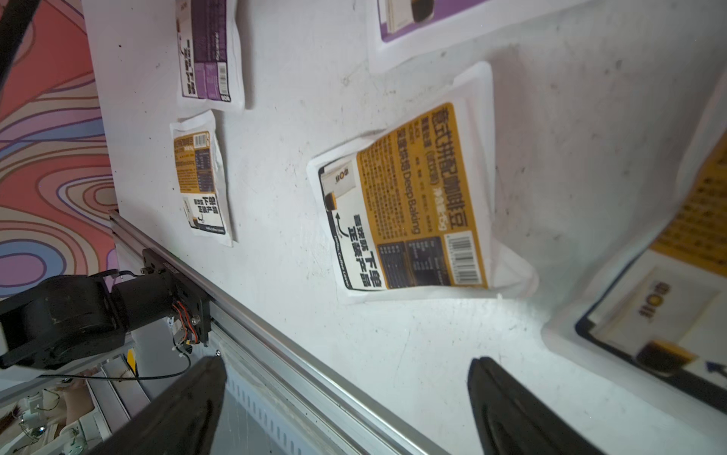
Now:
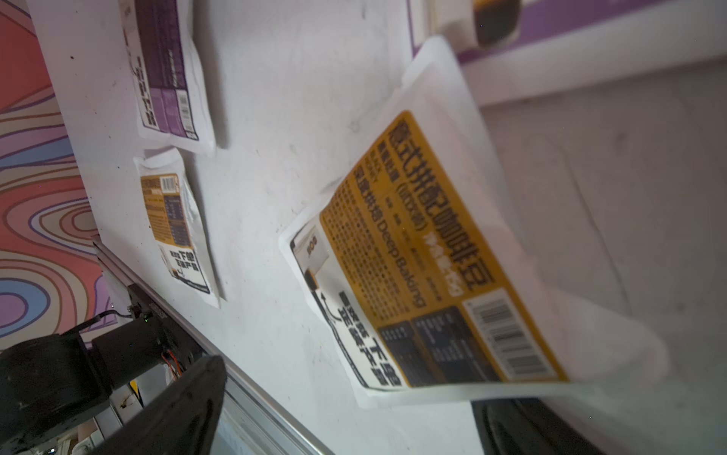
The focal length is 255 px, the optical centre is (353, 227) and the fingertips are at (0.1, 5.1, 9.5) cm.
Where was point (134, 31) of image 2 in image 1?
[188, 20]
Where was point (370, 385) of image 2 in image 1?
[353, 287]
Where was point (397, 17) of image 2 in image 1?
[372, 8]
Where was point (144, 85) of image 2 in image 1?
[189, 61]
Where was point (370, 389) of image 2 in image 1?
[352, 290]
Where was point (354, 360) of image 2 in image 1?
[348, 267]
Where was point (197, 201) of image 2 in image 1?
[222, 154]
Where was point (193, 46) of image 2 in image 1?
[235, 26]
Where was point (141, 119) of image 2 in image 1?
[182, 90]
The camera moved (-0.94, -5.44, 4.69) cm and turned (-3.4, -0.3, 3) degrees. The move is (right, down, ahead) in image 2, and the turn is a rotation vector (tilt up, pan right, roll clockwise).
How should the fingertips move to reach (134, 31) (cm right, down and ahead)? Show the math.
Match in image 1: (188, 20)
Lens distortion: small
With the camera's turn undone = (188, 20) rotated by (3.4, 0.3, -3) degrees = (170, 4)
Shift in x = 170 - 134 = 36 px
Pixels from centre = 170 - 353 = -183 px
Depth = (focal length * move right - pixels from centre * move ahead) / shift = (255 * (-0.94) - (-183) * 4.69) / 36 = (-239.7 - (-858.27)) / 36 = 618.57 / 36 = 17.2 cm
Right of the camera ~ -14.8 cm
Down from the camera ~ -12.4 cm
From the fingertips = (right, down, depth) - fingertips = (-14.8, -12.4, 17.2) - (0.1, 5.1, 9.5) = (-14.9, -17.5, 7.7) cm
Between the fingers? no
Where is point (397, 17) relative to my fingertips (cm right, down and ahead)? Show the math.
Match in image 1: (372, 8)
Lens distortion: small, but non-square pixels can throw off triangulation
Estimated depth ~ 8.2 cm
Right of the camera ~ 1.5 cm
Down from the camera ~ -6.3 cm
From the fingertips = (right, down, depth) - fingertips = (1.5, -6.3, 8.2) - (0.1, 5.1, 9.5) = (1.4, -11.4, -1.3) cm
Between the fingers? no
